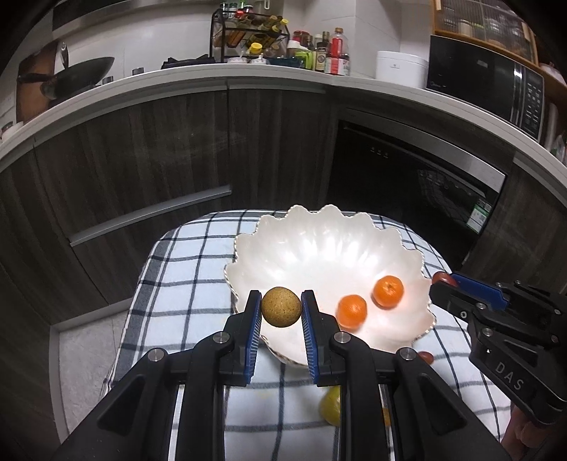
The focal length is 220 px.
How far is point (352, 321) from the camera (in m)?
0.235
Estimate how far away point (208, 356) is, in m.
0.063
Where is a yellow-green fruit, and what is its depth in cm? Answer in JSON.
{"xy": [330, 406], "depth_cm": 15.9}
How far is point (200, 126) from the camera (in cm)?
51.0
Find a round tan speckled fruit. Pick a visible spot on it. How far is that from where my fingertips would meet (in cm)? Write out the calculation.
Where the fingertips would meet: at (280, 298), depth ≈ 13.1 cm
Round tan speckled fruit: at (281, 310), depth ≈ 10.6 cm
Ahead = object depth - fingertip depth = 10.6 - 13.1 = -2.5 cm
Right of the fingertips ≈ 0.1 cm
Down from the fingertips ≈ 0.0 cm
Straight-line distance = √(ahead² + right² + down²) = √((-2.5)² + 0.1² + 0.0²) = 2.5 cm
